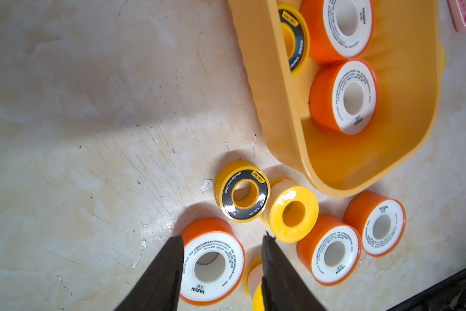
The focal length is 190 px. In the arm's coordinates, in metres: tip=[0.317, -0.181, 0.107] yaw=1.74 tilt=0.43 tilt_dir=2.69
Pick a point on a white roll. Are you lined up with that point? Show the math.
White roll: pixel (210, 269)
Going straight down, the gripper lands at: (193, 186)
Error right in the picture ≈ 0.014 m
Error up in the picture ≈ -0.072 m
Picture right, in the arm's axes = (cos(yaw), sin(yaw)) = (cos(1.74), sin(1.74)) = (-0.168, 0.986)
Picture up, in the arm's axes = (-sin(yaw), cos(yaw)) = (-0.986, -0.168)
Move = error right × picture right + error up × picture up = 0.014 × (-0.168, 0.986) + (-0.072) × (-0.986, -0.168) = (0.069, 0.026) m
New position = tip + move = (0.317, -0.181) + (0.069, 0.026) = (0.386, -0.155) m
Distance to move = √(0.069² + 0.026²) = 0.074 m
Lined up (within 0.02 m)? 0.074 ≥ 0.02, so no
